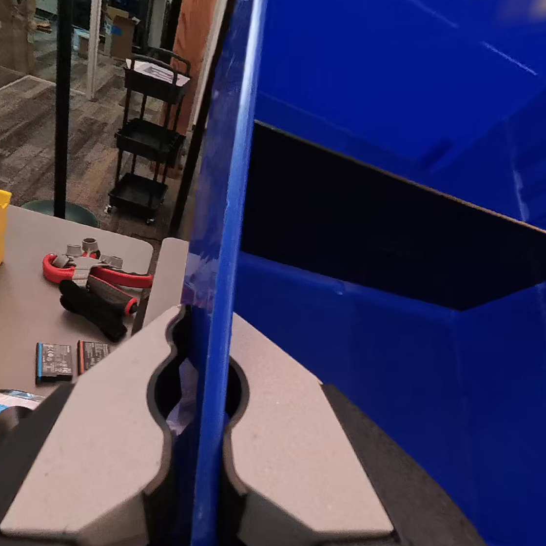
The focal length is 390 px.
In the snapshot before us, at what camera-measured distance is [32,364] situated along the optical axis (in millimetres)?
408

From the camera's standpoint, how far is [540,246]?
22.2 cm

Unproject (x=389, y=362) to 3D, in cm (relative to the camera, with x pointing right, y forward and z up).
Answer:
(6.7, 24.2, -5.5)

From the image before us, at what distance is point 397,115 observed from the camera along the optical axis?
0.309 m

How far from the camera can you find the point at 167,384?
95 mm

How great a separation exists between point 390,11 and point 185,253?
507 mm

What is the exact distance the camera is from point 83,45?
4711 millimetres

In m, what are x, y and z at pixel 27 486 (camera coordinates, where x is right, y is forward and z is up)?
(-0.043, 0.057, -0.037)

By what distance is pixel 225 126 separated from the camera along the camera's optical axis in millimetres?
151

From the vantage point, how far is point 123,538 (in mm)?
57

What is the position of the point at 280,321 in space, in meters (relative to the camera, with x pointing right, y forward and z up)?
(0.003, 0.220, -0.028)

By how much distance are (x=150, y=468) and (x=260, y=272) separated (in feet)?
0.548

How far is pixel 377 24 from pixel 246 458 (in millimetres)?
271

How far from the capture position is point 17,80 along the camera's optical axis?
134.94 inches

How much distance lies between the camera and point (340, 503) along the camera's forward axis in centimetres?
6.4
